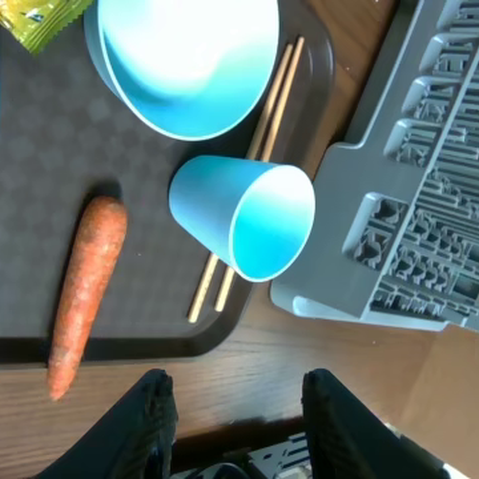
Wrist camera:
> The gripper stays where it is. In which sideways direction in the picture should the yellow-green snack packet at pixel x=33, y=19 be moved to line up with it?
right
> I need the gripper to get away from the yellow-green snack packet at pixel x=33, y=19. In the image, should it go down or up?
down
